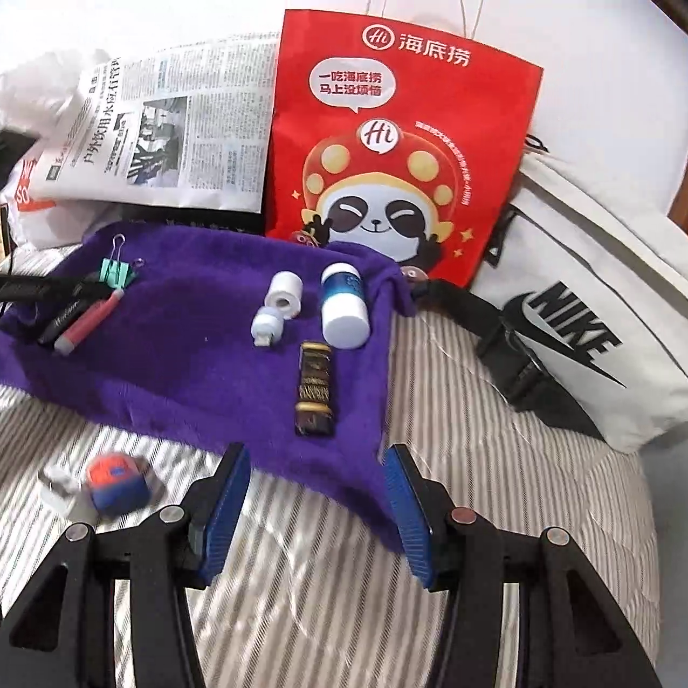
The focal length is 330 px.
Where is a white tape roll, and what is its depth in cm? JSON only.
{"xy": [284, 290], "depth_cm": 26.4}
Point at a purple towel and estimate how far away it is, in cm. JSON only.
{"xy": [174, 366], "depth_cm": 23.3}
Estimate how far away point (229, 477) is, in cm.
9.3
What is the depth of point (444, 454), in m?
0.216
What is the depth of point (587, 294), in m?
0.210
